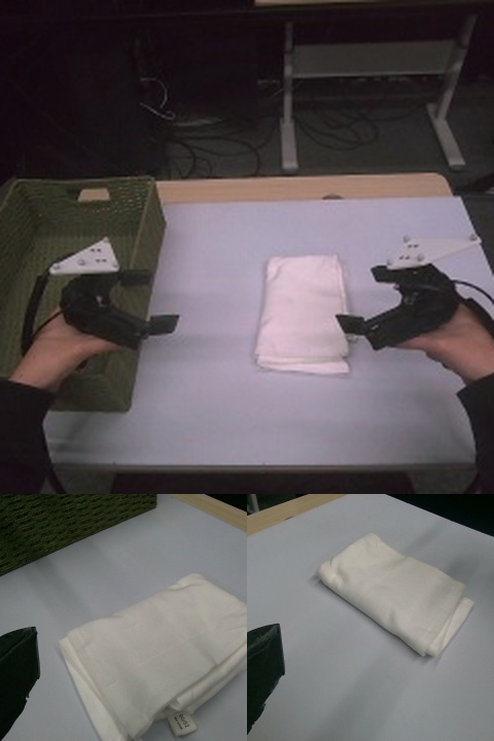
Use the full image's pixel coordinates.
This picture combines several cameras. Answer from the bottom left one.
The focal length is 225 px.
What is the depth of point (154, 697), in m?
0.198
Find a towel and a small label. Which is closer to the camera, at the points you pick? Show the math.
Towel: pixel (165, 648), depth ≈ 23.5 cm
Small label: pixel (180, 724), depth ≈ 20.9 cm
Comparison: 20.9 < 23.5
Closer: small label
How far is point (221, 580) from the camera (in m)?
0.323
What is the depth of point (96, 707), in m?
0.219
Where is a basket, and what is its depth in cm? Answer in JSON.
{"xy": [35, 525], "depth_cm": 34.4}
